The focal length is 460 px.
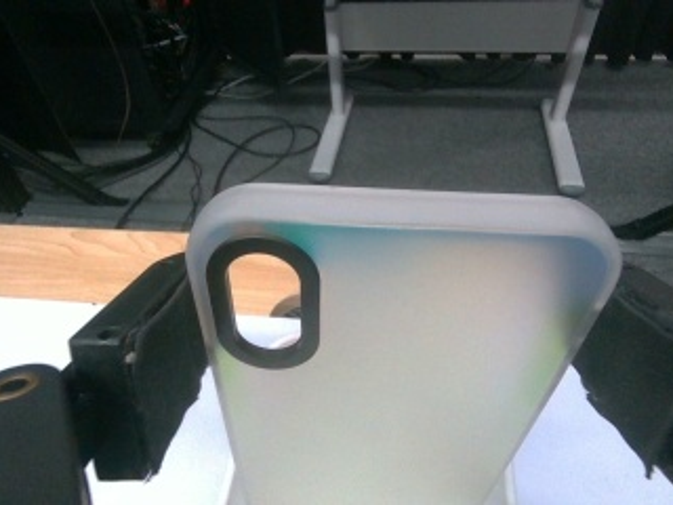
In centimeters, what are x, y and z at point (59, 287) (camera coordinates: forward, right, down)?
(37.7, -22.8, 2.9)

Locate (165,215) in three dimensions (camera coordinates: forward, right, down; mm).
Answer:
(1398, -522, -112)

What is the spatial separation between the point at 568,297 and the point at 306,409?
0.052m

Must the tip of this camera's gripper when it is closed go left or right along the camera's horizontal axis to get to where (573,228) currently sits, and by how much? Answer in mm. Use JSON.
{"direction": "right", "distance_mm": 24}

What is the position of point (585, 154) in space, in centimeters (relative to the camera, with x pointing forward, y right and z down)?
(144.9, 79.8, -31.3)

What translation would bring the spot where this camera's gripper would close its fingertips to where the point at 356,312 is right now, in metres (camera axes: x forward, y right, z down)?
(-0.038, -0.006, 0.003)

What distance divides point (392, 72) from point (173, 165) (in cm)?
96.4

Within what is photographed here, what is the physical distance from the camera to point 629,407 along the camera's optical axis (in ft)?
0.248

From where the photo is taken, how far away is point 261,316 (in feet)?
1.098

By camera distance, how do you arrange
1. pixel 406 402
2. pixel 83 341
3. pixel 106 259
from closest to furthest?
pixel 83 341 → pixel 406 402 → pixel 106 259

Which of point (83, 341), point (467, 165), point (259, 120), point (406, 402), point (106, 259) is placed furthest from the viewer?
point (259, 120)

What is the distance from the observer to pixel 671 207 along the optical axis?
1071 millimetres

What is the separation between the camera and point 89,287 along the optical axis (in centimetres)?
37.5

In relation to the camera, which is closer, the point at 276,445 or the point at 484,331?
the point at 484,331

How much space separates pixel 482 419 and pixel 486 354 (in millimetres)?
19

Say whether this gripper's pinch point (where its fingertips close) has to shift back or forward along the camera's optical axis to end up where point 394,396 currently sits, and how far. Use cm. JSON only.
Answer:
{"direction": "back", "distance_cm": 2.6}

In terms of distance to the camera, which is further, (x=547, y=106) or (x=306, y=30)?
(x=306, y=30)

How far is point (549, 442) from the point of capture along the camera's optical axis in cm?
24.6

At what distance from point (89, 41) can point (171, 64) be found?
1.141 feet

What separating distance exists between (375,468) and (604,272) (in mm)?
64

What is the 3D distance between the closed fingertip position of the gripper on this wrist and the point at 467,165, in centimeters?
143.0

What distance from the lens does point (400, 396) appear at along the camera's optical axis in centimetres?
8.6

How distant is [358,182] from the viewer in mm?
1435

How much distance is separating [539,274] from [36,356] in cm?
34.1

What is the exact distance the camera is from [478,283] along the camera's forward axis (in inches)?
2.77

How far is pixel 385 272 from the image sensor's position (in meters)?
0.070

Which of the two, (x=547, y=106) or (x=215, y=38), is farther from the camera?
(x=215, y=38)
